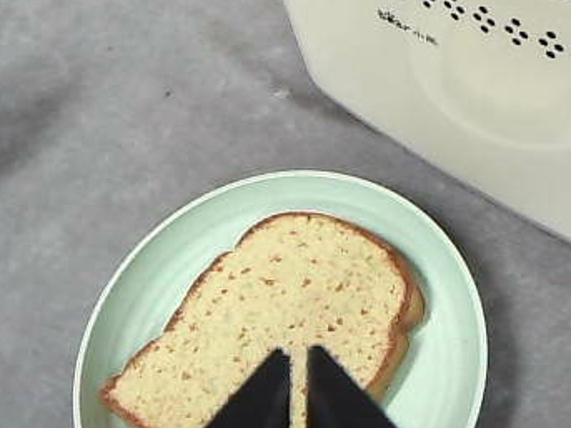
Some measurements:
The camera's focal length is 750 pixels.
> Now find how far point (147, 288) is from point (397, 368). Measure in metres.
about 0.142 m
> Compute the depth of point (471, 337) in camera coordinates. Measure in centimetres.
about 35.1 cm
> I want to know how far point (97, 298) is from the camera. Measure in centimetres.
about 43.1 cm
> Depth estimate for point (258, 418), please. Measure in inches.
about 3.8 in
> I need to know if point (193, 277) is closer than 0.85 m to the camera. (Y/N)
Y
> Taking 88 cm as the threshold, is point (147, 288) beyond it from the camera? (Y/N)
N
